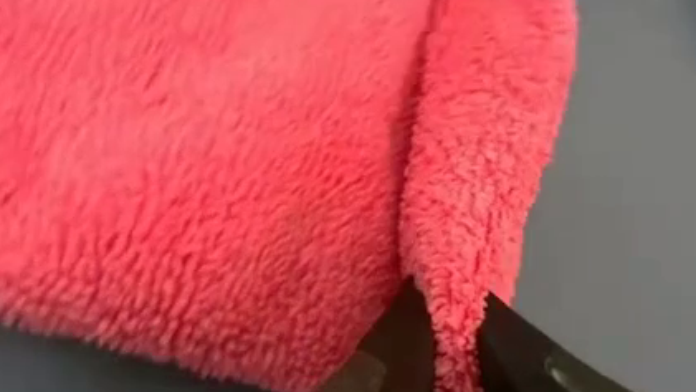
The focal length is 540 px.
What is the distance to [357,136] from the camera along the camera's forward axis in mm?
125

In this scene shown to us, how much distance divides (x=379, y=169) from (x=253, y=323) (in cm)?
4.4

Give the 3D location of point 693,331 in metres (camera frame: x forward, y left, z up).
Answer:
(0.175, -0.121, -0.048)

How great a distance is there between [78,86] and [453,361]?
8.8 cm

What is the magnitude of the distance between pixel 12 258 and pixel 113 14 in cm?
5.7

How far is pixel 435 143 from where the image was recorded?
0.11 metres

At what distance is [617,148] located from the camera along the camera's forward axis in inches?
7.50

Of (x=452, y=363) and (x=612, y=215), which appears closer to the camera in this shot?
(x=452, y=363)

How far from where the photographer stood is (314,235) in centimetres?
11.2

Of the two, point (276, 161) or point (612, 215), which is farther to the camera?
point (612, 215)

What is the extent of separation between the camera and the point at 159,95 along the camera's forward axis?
0.376 feet

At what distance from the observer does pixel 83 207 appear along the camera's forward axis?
3.91 inches

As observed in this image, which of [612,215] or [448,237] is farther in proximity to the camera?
[612,215]

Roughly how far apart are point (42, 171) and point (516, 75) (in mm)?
99

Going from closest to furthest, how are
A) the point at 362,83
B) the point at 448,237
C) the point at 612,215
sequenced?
the point at 448,237 → the point at 362,83 → the point at 612,215

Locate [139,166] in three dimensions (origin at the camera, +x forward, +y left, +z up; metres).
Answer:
(0.105, 0.039, 0.006)

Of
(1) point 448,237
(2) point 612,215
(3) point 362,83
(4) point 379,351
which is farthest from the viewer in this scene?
(2) point 612,215

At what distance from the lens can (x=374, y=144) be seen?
0.12 meters

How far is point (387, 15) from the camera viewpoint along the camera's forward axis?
0.14 meters

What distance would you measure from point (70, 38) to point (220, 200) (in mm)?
46

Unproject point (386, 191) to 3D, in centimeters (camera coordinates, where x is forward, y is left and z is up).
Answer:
(12.0, -0.9, 0.1)

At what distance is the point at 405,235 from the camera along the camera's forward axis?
104 millimetres
